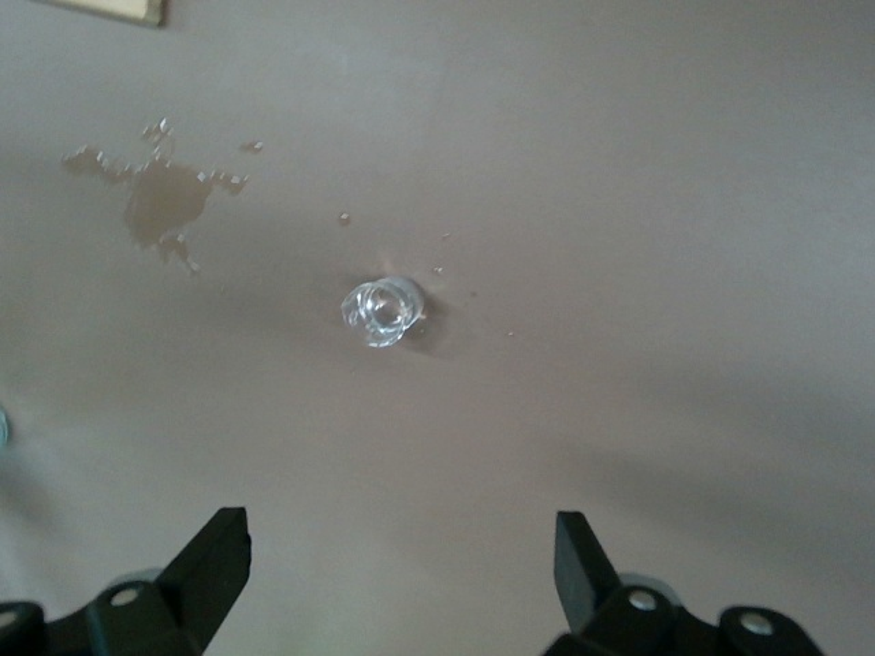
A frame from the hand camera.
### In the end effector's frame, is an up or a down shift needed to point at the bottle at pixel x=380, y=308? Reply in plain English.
In the gripper's frame, pointing straight at the bottle at pixel x=380, y=308 requires the gripper to move up.

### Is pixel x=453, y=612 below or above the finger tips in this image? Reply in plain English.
In the image, pixel x=453, y=612 is below the finger tips.

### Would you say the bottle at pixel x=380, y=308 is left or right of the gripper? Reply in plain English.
The bottle at pixel x=380, y=308 is positioned to the gripper's left.

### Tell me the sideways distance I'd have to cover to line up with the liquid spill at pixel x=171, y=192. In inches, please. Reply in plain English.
Taken left-right from the claw, the liquid spill at pixel x=171, y=192 is located 9.0 in to the left.

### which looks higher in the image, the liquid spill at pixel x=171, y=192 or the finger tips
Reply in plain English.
The liquid spill at pixel x=171, y=192 is higher in the image.

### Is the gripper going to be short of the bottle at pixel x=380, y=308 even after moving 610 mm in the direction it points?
no

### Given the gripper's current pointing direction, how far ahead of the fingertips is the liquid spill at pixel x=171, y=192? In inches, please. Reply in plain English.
The gripper's remaining advance to be level with the liquid spill at pixel x=171, y=192 is 13.1 in.

